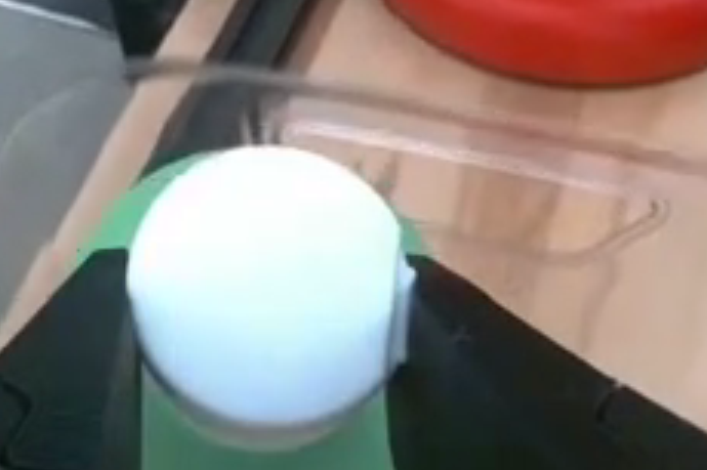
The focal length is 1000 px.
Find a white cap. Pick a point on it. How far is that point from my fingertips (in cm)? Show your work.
Where the fingertips would meet: at (299, 298), depth ≈ 11.0 cm
White cap: at (272, 271), depth ≈ 9.2 cm
Forward = object depth − fingertip depth = 9.2 − 11.0 = -1.8 cm
Right of the fingertips ≈ -0.4 cm
Down from the fingertips ≈ -0.5 cm
Distance = √(forward² + right² + down²) = √((-1.8)² + (-0.4)² + (-0.5)²) = 1.9 cm
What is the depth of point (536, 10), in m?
0.31
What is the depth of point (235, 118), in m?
0.32
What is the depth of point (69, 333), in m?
0.08
